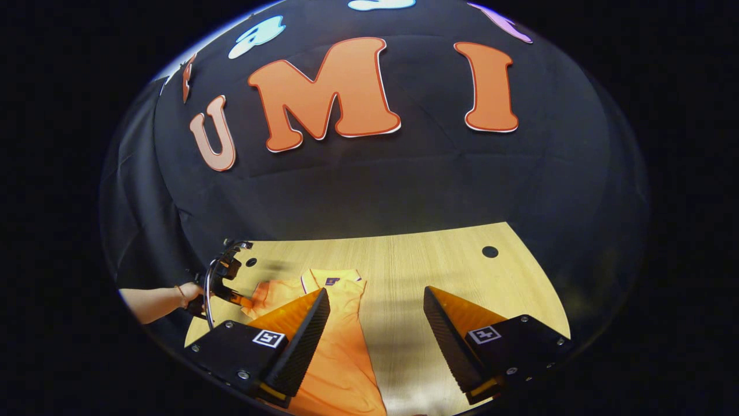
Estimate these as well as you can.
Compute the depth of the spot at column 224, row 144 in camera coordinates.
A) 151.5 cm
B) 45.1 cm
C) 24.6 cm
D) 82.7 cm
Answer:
B) 45.1 cm
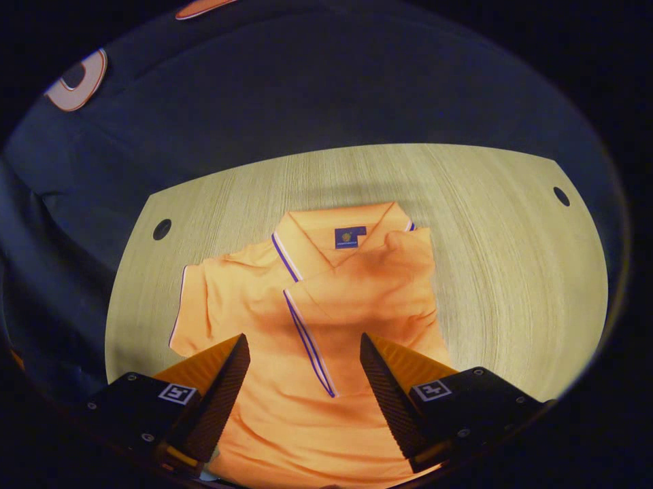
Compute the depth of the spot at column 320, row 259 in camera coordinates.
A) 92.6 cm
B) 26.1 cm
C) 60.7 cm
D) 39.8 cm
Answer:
B) 26.1 cm
